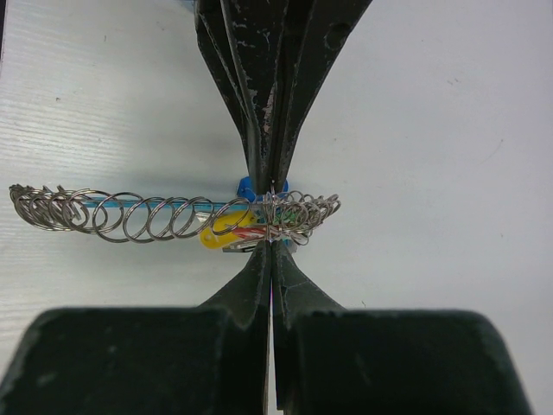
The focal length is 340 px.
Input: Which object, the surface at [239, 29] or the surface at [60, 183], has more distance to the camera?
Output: It would be the surface at [60, 183].
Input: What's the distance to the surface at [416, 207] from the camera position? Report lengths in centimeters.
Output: It's roughly 37.6 cm from the lens.
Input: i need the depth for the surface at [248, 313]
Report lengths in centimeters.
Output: The camera is 7.2 cm from the surface at [248, 313].
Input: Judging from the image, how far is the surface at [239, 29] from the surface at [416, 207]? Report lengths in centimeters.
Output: It's about 33.1 cm.
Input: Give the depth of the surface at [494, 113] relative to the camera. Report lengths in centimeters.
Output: About 45.3 cm from the camera.
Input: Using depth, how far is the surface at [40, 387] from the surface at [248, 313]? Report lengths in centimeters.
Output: Somewhere around 4.5 cm.
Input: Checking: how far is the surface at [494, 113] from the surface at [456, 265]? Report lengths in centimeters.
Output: It's about 22.0 cm.
